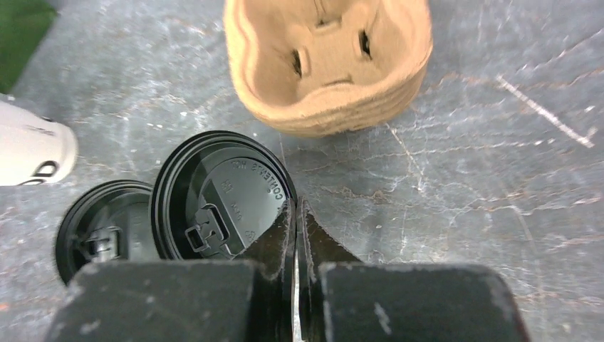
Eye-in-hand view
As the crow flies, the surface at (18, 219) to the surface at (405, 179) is 14.9 inches.
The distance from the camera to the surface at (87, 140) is 11.8 inches.
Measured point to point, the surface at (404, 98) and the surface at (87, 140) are 11.7 inches apart.
